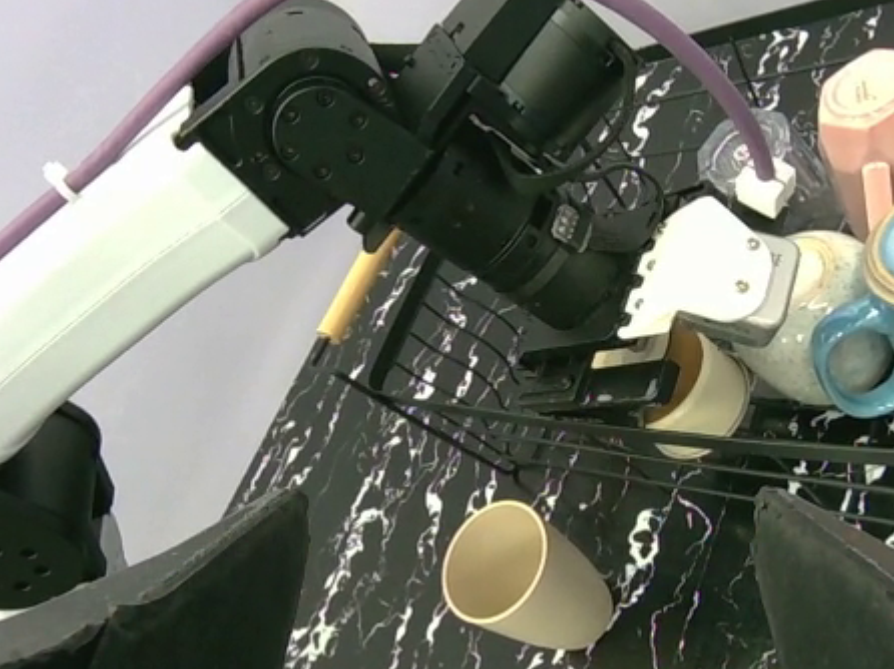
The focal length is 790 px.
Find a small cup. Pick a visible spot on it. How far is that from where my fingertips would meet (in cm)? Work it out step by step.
Where the fingertips would meet: pixel (523, 509), depth ≈ 14.9 cm
Small cup: pixel (496, 573), depth ≈ 51.7 cm
Forward = object depth - fingertip depth = 51.7 - 14.9 = 36.8 cm
Right of the fingertips ≈ -2.3 cm
Down from the fingertips ≈ 9.0 cm
Straight-line distance = sqrt(forward^2 + right^2 + down^2) = sqrt(36.8^2 + (-2.3)^2 + 9.0^2) = 38.0 cm
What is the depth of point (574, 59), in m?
0.30
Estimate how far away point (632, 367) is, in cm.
37.1
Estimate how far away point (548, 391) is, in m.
0.41
